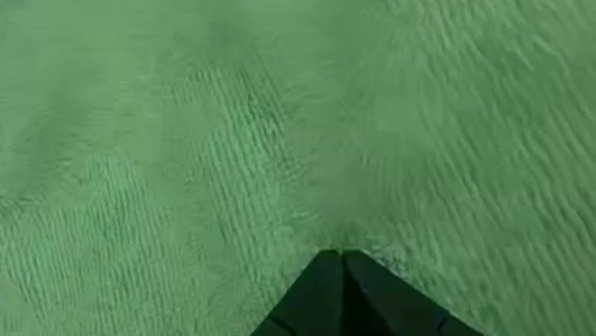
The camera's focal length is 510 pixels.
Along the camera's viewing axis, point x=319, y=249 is 0.104 m out.
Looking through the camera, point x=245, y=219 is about 0.112 m away.
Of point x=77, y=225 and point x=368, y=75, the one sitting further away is point x=77, y=225.
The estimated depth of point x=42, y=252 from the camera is 0.135 m.
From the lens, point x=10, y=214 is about 0.143 m away.
